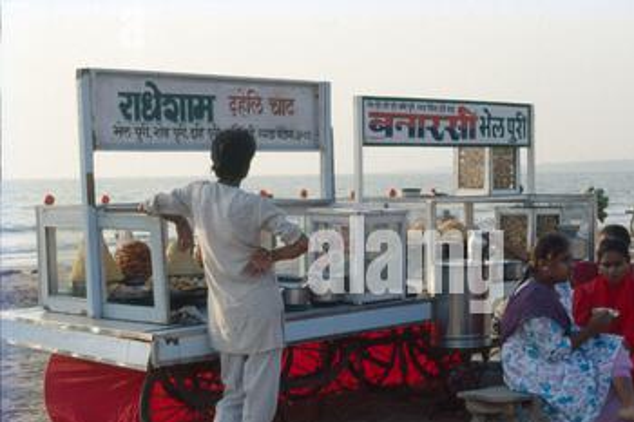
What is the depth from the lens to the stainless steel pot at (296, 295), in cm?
636.7
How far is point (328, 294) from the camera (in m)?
6.496
